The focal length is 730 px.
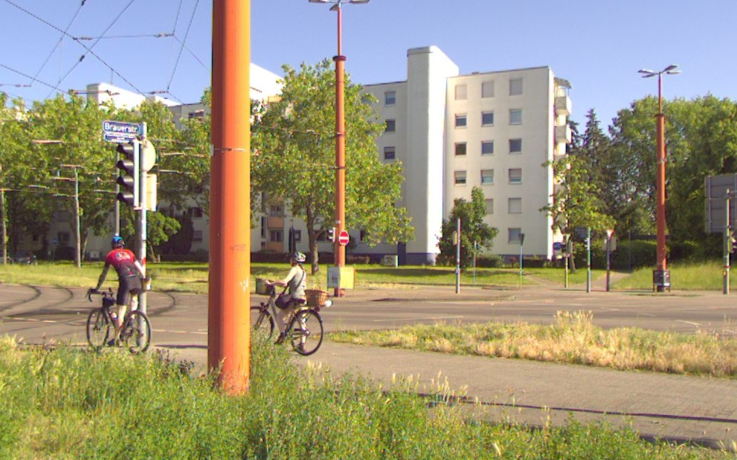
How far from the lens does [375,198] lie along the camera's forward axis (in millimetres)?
54098

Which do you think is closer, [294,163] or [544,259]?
[294,163]

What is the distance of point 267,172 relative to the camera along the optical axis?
170 ft

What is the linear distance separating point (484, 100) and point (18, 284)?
52506mm

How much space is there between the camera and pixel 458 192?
2954 inches

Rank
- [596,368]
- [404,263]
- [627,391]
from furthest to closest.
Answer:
1. [404,263]
2. [596,368]
3. [627,391]

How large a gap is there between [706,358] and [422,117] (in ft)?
205

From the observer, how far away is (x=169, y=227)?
74.4m

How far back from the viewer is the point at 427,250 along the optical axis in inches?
2828

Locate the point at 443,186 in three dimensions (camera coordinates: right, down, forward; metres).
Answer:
(7.29, -4.16, 75.53)

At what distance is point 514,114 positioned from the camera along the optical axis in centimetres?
7388

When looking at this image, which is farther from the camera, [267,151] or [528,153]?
[528,153]

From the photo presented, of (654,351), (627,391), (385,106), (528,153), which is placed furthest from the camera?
(385,106)

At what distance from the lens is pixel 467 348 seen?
12.3 meters

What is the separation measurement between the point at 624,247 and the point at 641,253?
14.7ft

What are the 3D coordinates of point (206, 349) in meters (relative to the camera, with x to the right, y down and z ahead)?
(-1.68, 1.20, 7.43)

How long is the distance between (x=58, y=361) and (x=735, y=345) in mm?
9384

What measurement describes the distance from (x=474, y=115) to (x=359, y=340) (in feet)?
210

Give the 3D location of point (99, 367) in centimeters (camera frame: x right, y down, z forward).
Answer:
(-283, 139, 737)

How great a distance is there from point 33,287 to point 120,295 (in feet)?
72.8

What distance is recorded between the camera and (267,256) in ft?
253

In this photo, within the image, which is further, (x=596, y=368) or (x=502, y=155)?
(x=502, y=155)

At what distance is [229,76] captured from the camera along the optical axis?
751 cm
